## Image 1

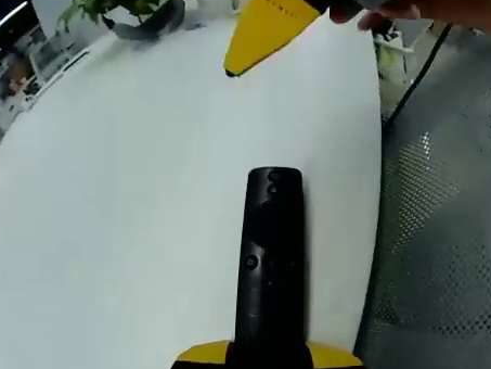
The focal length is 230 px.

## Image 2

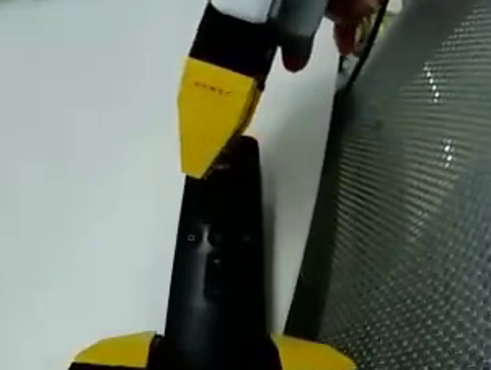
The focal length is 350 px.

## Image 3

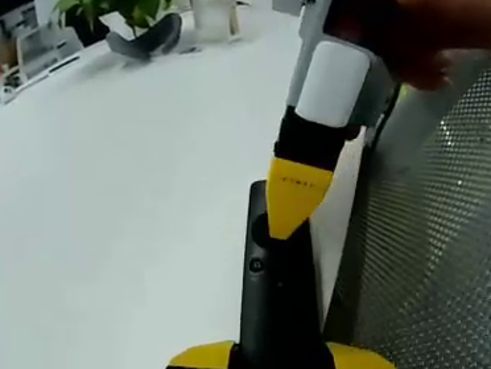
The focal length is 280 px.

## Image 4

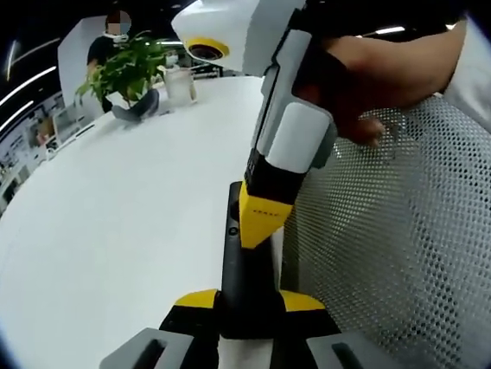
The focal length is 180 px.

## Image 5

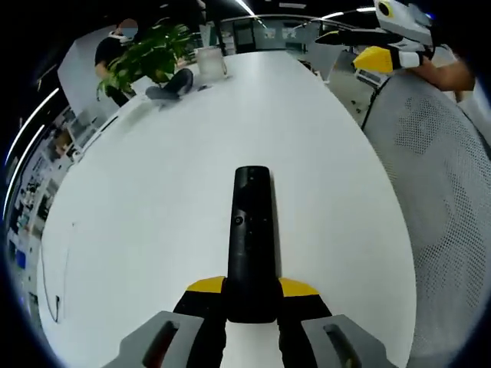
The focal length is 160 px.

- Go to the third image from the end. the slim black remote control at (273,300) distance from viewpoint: 11.4 cm.
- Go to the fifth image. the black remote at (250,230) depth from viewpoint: 12.1 cm.
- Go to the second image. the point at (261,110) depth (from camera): 23.1 cm.
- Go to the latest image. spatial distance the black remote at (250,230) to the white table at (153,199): 15.1 cm.
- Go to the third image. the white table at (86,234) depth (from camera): 19.2 cm.
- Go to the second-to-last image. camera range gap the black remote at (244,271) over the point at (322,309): 3.5 cm.
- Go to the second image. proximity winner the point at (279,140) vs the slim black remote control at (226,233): The slim black remote control at (226,233).
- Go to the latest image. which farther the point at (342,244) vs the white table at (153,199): The white table at (153,199).
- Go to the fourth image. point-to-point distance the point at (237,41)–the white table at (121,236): 21.0 cm.
